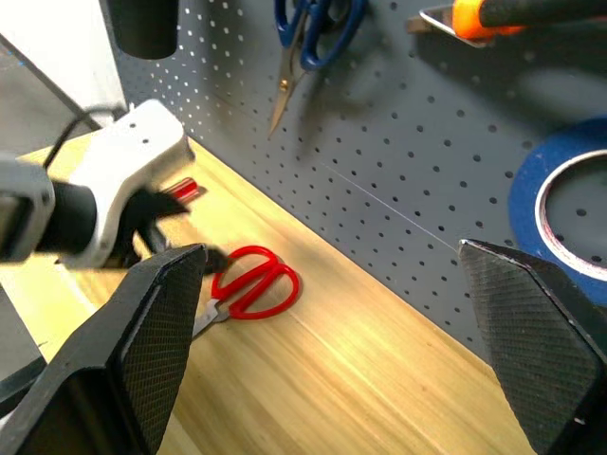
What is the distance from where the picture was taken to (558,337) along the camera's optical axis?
0.066 m

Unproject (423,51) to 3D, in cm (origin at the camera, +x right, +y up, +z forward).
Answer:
(9.1, 12.4, 26.6)

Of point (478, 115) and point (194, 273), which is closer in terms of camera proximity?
point (194, 273)

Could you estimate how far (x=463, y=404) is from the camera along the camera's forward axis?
324mm

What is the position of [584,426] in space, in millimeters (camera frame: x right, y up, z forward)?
(48, -34, 61)

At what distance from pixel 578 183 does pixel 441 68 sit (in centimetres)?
11.8

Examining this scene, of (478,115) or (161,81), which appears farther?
(161,81)

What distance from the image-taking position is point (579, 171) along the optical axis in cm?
22.7

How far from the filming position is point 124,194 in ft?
0.773

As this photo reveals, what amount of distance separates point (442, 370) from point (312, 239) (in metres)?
0.198

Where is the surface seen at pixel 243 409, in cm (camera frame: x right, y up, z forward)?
(-4.5, -15.6, 31.1)

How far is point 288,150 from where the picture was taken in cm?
44.7

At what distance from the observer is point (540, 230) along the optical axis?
0.824 ft

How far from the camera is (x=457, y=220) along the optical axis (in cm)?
32.3

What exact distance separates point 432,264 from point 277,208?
0.680 ft

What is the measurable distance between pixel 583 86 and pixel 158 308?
9.98 inches

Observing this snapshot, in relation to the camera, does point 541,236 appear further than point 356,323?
No

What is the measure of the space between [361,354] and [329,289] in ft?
0.254

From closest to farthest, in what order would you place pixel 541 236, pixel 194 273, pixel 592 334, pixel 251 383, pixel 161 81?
pixel 592 334
pixel 194 273
pixel 541 236
pixel 251 383
pixel 161 81

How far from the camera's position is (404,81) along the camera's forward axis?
28.9cm

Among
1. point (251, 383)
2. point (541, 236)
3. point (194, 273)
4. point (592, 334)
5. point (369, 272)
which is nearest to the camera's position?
point (592, 334)

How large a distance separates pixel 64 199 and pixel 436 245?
0.306 meters

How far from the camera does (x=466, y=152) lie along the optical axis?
28.2 cm
